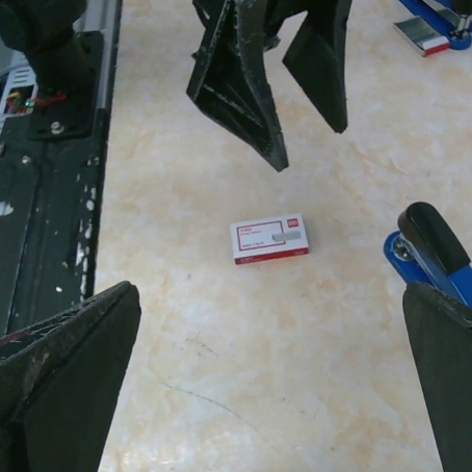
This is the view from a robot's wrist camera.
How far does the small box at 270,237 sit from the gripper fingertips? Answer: around 26.9 cm
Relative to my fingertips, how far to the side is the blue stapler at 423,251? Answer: right by 11.5 cm
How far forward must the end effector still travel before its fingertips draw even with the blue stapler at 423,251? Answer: around 14.0 cm
